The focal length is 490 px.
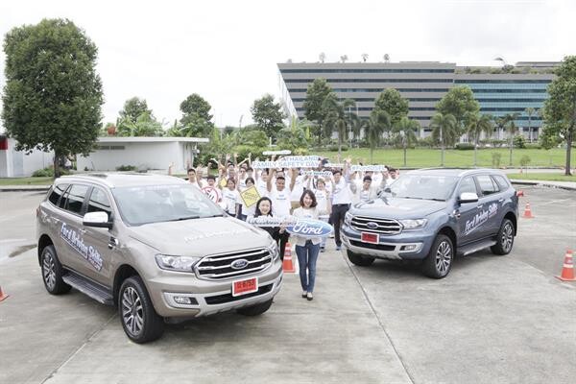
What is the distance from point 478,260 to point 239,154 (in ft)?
109

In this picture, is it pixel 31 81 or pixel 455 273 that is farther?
pixel 31 81

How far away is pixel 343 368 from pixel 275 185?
5.57m

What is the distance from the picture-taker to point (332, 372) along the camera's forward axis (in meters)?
4.69

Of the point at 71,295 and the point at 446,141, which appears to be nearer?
the point at 71,295

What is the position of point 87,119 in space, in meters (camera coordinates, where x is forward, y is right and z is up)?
(34.66, -14.19, 5.14)

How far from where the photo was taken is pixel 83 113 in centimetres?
3425

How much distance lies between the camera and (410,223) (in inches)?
311

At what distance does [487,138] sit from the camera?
7938cm

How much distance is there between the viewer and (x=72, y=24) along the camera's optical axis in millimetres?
36500

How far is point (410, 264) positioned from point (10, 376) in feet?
21.8

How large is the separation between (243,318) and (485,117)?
2699 inches

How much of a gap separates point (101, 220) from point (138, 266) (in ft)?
2.86

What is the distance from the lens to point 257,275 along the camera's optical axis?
536 cm

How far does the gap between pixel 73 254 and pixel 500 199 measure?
7.86 metres

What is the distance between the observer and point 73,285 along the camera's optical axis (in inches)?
260

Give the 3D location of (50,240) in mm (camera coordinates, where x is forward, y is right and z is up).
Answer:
(7527, -3658, -746)

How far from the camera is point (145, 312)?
519cm

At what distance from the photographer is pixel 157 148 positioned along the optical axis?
4228 centimetres

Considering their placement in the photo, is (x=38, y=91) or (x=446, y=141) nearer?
(x=38, y=91)

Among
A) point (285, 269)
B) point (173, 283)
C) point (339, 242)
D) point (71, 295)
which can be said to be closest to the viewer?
point (173, 283)

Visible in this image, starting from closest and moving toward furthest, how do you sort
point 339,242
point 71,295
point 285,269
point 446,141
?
point 71,295, point 285,269, point 339,242, point 446,141

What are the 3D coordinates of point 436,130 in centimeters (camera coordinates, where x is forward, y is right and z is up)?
(6569, 1993, 832)
